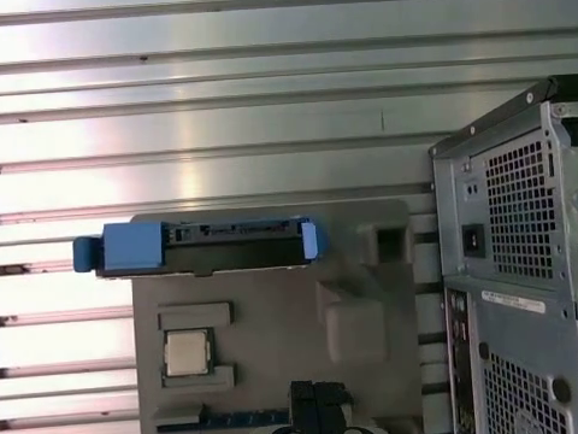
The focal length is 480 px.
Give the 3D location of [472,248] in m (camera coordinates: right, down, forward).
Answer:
(0.132, 0.023, 0.345)

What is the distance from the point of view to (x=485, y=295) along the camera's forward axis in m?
0.298

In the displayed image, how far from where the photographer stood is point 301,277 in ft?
1.214

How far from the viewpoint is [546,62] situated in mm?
396

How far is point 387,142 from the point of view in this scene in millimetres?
387

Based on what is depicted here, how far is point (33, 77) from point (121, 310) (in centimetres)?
20.0

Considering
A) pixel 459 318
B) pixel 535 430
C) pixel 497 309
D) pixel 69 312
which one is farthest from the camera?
pixel 69 312

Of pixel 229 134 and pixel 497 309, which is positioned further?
pixel 229 134

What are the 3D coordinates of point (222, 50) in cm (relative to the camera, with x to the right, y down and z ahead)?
(-5.4, -13.5, 38.7)

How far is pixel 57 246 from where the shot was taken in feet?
1.226

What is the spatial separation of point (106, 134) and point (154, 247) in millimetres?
201

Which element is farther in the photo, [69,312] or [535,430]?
[69,312]

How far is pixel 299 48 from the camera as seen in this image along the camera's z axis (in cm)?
38.9

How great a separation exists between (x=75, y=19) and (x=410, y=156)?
29.4 cm

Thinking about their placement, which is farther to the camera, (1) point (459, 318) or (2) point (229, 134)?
(2) point (229, 134)

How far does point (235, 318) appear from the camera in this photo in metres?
0.366

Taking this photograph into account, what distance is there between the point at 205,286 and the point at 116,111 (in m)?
0.158

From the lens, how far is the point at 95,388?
37.0cm

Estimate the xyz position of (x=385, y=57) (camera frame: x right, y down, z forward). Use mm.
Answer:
(79, -130, 391)

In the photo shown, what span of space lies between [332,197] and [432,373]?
0.161 meters

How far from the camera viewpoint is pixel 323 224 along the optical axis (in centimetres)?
37.5

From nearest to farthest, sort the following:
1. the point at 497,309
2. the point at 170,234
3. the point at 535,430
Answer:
the point at 170,234 < the point at 535,430 < the point at 497,309

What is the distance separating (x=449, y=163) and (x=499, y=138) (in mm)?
86
